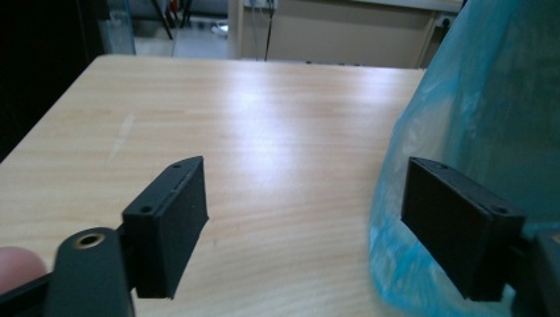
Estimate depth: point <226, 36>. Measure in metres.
3.298 metres
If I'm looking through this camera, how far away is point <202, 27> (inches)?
138.9 inches
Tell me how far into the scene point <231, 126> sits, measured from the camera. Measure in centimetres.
29.7 centimetres
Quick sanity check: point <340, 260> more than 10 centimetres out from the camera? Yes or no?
Yes
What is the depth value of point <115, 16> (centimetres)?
139.1 centimetres
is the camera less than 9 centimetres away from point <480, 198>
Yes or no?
Yes
